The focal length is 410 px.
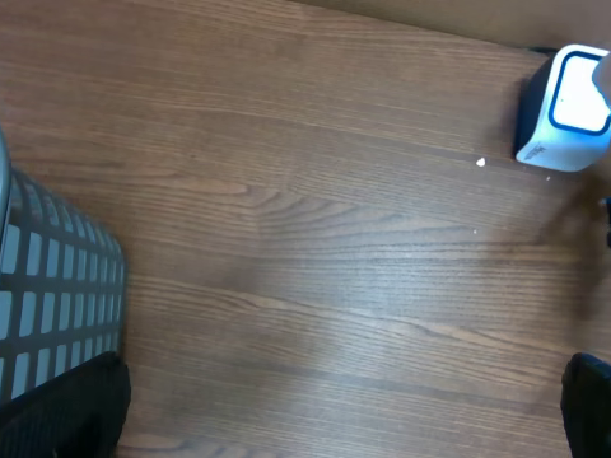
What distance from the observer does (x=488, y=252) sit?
48.2 centimetres

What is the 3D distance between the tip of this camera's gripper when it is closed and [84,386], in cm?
5.1

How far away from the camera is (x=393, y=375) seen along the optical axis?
18.04 inches

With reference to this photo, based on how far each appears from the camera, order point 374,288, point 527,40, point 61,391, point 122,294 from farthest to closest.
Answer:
point 527,40 > point 374,288 > point 122,294 > point 61,391

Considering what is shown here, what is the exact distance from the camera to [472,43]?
1.736 ft

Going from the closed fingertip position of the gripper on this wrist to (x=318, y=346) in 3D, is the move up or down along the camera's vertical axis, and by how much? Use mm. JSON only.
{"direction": "down", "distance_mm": 98}

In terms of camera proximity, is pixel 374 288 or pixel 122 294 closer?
pixel 122 294

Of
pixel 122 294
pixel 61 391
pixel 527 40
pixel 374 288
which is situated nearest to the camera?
pixel 61 391

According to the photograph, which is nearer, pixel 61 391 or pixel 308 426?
pixel 61 391

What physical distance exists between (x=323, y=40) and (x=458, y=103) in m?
0.191

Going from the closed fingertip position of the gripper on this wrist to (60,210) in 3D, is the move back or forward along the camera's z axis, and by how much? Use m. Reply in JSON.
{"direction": "forward", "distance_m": 0.212}

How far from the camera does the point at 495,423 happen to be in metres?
0.448

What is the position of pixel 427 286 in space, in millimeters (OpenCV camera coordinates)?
(143, 68, 475)

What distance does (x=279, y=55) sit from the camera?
0.525 metres

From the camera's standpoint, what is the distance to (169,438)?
0.449 m

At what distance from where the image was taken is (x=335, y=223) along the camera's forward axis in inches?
19.21

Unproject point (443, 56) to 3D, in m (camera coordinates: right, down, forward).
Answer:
(0.181, -0.225, 0.525)

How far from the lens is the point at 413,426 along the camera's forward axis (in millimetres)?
449

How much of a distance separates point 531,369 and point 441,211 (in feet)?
0.695

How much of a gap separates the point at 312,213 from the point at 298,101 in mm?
143

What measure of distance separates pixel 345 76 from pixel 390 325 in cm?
31.0

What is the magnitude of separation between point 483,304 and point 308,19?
0.419 meters

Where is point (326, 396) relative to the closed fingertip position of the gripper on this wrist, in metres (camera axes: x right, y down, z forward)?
(0.017, 0.151, 0.360)

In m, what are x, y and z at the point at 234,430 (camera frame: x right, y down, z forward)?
(-0.075, 0.217, 0.449)

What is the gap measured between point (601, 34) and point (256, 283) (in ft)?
1.695

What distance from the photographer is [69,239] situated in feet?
1.026
